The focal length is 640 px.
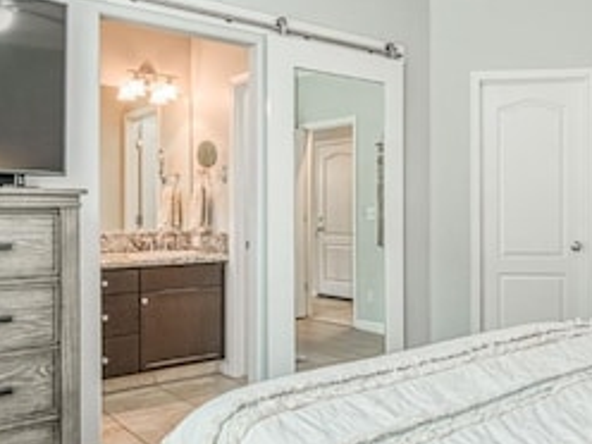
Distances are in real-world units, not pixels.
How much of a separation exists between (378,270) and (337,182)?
24.8 inches

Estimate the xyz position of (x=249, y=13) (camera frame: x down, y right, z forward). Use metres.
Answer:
(-1.11, -0.23, 3.41)

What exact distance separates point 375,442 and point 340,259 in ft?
9.58

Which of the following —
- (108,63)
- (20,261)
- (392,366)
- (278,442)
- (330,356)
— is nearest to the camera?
(278,442)

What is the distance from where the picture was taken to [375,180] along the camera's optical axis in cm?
408

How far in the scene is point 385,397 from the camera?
152 cm

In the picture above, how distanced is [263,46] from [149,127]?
2017 mm

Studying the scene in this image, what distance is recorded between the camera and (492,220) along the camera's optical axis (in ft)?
13.6

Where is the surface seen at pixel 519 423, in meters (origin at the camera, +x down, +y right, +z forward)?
(0.43, 0.48, 1.35)

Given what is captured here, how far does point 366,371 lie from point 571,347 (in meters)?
0.77

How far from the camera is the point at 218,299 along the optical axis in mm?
4845

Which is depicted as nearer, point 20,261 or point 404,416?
point 404,416

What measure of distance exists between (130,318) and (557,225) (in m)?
2.93

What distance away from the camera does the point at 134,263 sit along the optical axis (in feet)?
14.8

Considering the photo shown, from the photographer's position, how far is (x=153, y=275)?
15.0 ft

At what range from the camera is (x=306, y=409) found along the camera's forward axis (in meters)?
1.42

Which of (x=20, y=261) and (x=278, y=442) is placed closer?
(x=278, y=442)

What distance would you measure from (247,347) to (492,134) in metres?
2.20

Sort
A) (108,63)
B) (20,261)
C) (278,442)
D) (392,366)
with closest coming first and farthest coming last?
(278,442) → (392,366) → (20,261) → (108,63)

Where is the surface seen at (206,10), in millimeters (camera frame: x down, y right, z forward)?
(-1062, -435, 3238)

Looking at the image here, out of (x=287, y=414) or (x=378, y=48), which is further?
(x=378, y=48)

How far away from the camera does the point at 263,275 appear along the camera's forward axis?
3.50 metres

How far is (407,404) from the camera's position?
1471 millimetres
